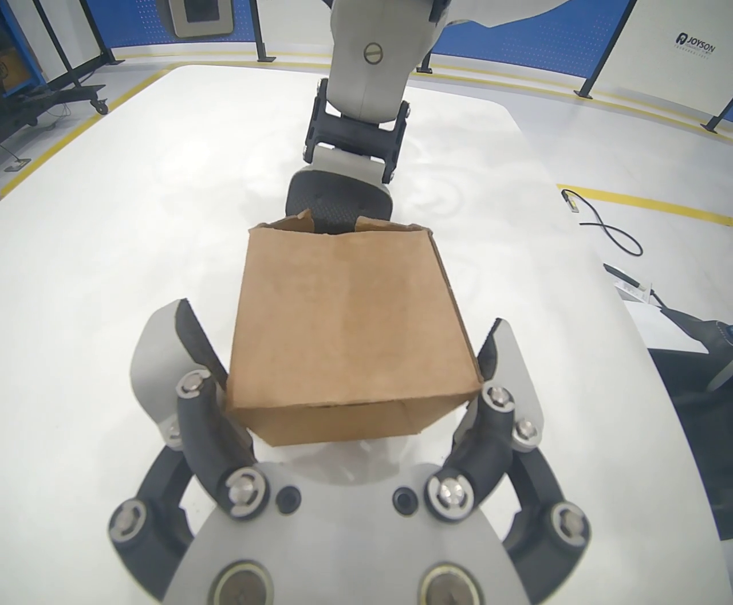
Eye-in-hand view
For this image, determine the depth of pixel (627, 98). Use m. 2.362 m
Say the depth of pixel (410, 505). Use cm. 5.8 cm
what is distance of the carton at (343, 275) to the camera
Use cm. 10.6 cm
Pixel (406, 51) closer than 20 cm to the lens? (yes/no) yes
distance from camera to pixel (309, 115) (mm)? 372 mm
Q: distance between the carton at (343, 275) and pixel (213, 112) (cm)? 40.4 cm
